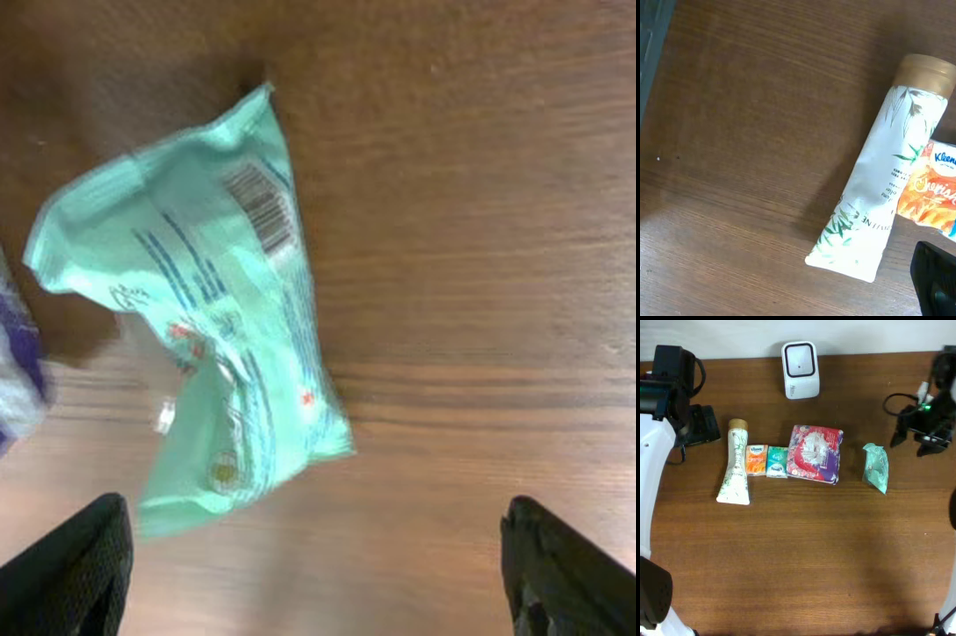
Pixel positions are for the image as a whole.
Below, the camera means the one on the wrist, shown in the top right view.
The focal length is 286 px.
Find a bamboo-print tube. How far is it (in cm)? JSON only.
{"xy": [888, 167], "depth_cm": 24.7}
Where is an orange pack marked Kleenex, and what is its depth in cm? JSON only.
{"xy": [944, 183], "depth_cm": 25.4}
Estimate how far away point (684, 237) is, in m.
0.310
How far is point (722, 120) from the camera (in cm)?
29.7
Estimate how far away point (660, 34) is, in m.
0.283
